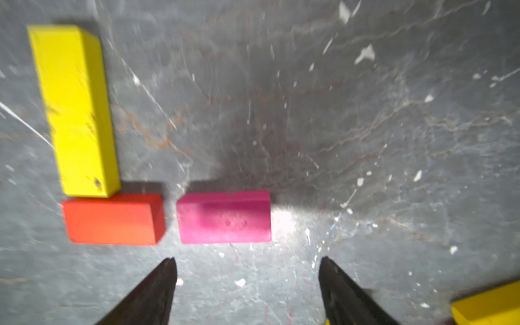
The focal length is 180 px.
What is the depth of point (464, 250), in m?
0.129
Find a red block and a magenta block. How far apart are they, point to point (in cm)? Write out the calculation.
Red block: pixel (123, 219), depth ≈ 11.5 cm
Magenta block: pixel (219, 218), depth ≈ 11.3 cm
Gap in the image plane ≈ 6.1 cm
Depth gap = 11.5 − 11.3 = 0.2 cm
Distance = √(gap in the image plane² + depth gap²) = √(6.1² + 0.2²) = 6.1 cm
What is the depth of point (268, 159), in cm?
11.9
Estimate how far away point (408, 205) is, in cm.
12.3
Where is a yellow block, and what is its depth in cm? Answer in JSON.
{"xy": [65, 49], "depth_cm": 9.4}
